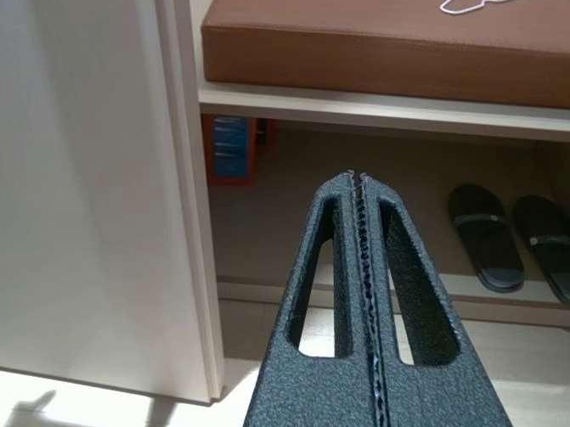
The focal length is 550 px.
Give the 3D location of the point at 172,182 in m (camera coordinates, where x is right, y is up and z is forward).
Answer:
(-0.120, 0.032, 0.590)

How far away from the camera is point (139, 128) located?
55.1cm

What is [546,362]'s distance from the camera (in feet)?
3.099

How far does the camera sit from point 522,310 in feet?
3.220

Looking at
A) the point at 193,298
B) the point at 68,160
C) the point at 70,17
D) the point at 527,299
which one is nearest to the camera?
the point at 70,17

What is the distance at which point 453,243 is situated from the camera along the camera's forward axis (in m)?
1.072

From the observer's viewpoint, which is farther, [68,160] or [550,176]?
[550,176]

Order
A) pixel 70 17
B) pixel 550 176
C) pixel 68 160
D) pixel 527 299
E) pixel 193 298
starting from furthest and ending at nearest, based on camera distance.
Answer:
1. pixel 550 176
2. pixel 527 299
3. pixel 193 298
4. pixel 68 160
5. pixel 70 17

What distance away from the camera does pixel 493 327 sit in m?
0.998

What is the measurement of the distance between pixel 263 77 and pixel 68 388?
0.586m

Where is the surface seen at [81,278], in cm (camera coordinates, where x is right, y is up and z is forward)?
(-26.5, -8.4, 71.9)

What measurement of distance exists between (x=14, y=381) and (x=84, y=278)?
0.320 meters

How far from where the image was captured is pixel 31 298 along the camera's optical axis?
770 millimetres

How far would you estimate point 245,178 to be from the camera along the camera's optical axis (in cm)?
118.7

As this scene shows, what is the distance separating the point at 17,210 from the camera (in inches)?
25.89

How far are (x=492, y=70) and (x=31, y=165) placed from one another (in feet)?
1.951

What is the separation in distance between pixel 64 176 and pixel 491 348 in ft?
2.487

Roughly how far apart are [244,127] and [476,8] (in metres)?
0.498

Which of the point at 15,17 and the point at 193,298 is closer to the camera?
the point at 15,17

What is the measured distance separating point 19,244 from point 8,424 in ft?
1.096

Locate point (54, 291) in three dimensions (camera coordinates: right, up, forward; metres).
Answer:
(-0.312, -0.106, 0.748)

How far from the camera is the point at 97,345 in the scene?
0.819 metres

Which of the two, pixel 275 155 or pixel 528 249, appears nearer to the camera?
pixel 528 249
